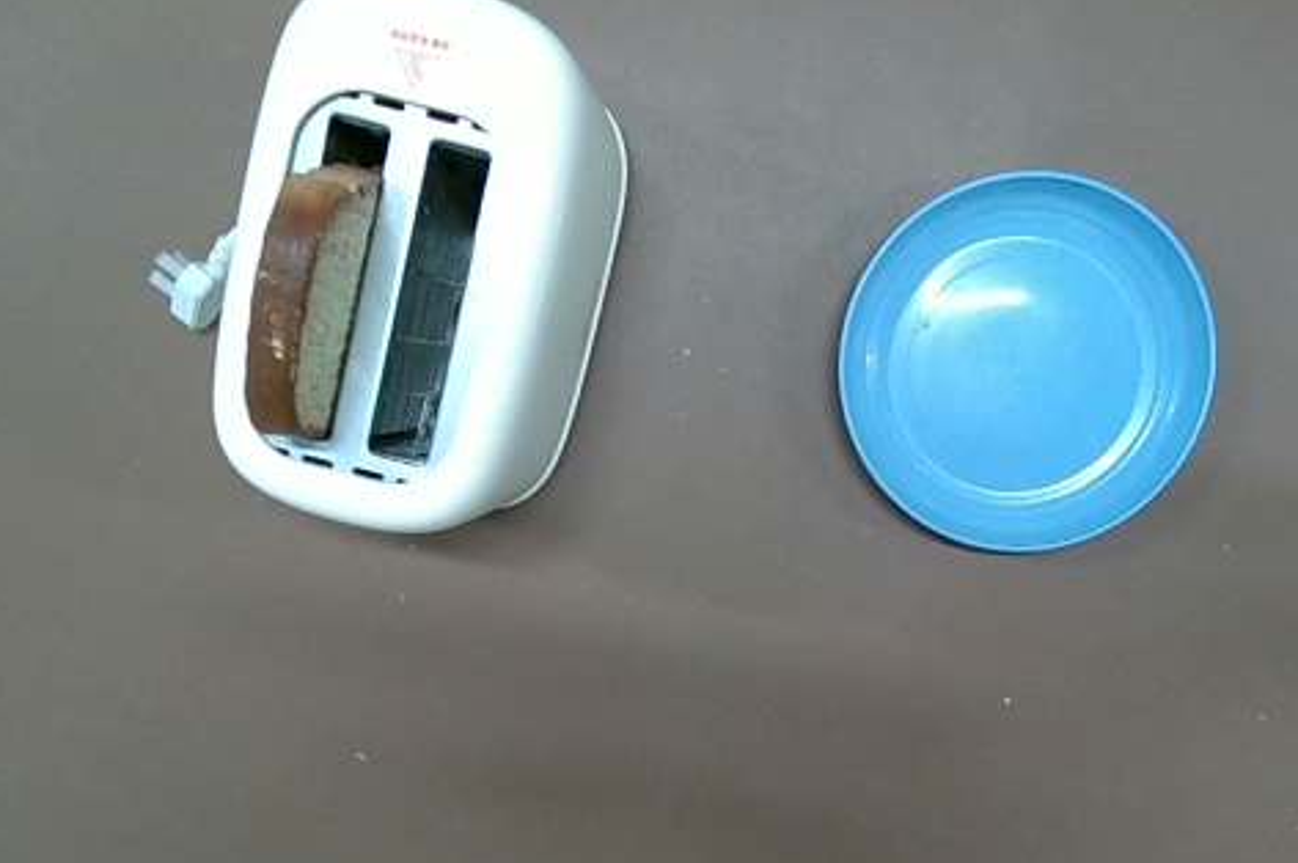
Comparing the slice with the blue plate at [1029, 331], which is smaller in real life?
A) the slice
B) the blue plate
A) the slice
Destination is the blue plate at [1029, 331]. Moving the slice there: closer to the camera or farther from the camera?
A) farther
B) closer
A) farther
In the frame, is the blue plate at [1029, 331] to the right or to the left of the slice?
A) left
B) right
B) right
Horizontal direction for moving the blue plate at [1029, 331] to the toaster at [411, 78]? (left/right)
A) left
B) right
A) left
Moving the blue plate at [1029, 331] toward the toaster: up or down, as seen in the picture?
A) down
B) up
B) up
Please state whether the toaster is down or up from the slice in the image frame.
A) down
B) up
B) up
